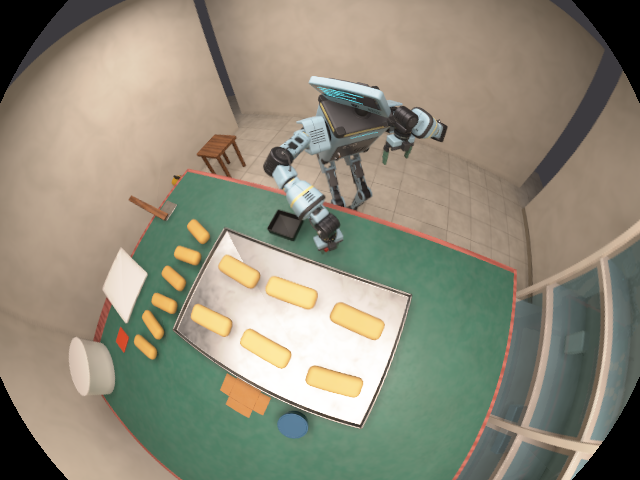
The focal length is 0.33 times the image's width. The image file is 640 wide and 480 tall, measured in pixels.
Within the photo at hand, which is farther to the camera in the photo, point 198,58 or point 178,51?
point 198,58

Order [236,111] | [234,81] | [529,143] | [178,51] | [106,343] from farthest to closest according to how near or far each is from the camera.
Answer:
[236,111] → [234,81] → [529,143] → [178,51] → [106,343]

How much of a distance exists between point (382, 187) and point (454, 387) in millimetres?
1944

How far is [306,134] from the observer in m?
0.868

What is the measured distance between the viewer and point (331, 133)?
924 mm

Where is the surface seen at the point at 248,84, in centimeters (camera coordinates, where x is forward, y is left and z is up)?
(249.7, 111.0, 241.5)

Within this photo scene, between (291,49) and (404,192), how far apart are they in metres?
2.271

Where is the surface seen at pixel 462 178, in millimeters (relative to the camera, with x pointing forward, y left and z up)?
(2157, -1811, 781)

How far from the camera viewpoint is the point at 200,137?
2256 millimetres

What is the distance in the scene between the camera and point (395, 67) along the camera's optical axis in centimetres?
167.0

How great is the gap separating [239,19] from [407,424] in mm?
3975

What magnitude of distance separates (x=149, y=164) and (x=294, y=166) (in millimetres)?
1742

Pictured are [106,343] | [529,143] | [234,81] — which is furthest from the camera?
[234,81]

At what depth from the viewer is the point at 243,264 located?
0.881 m

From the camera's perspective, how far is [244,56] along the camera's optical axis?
2.031m

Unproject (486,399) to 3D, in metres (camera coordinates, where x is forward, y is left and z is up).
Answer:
(0.549, -0.780, -0.747)

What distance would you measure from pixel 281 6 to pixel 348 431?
139.74 inches

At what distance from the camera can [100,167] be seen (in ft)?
3.664

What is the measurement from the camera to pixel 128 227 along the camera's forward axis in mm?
1659

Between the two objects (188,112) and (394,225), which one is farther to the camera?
(188,112)

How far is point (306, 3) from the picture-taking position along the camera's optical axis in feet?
3.976

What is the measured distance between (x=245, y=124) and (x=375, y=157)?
2.169m

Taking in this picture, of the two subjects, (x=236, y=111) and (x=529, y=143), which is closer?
(x=529, y=143)
